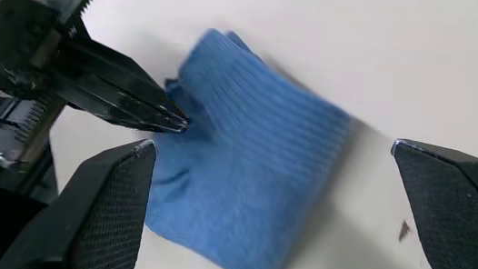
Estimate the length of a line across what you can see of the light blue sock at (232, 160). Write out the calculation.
True size ≈ 8.8 cm
Opposite edges: (188, 246), (278, 74)
Apparent size = √((278 − 188)² + (246 − 74)²) = 194 px
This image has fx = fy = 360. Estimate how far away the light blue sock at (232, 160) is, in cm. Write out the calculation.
Depth = focal length × true size / apparent size = 360 × 8.8 / 194 = 16.3 cm
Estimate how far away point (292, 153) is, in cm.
15.0
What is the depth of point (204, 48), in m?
0.191
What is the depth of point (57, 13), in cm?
16.3
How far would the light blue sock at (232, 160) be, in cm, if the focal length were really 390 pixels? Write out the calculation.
Depth = focal length × true size / apparent size = 390 × 8.8 / 194 = 17.7 cm
